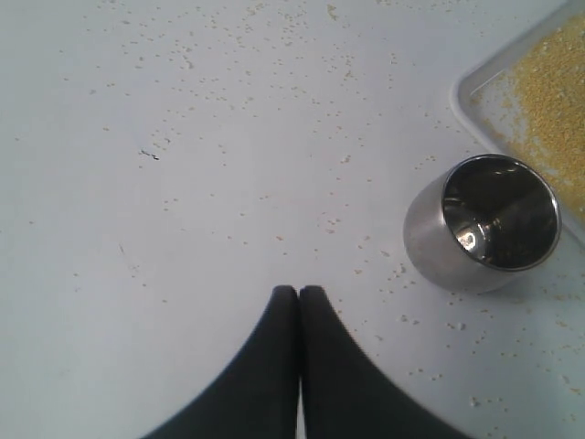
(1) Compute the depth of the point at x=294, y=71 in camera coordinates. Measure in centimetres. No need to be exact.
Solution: Looks like 37cm.
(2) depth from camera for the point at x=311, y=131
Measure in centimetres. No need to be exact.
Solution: Maybe 35cm.
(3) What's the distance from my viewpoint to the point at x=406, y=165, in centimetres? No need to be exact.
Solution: 35cm, roughly.
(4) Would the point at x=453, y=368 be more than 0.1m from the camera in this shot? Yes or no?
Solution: yes
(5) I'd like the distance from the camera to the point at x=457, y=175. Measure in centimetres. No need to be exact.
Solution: About 27cm.
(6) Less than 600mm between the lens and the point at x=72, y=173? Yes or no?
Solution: yes
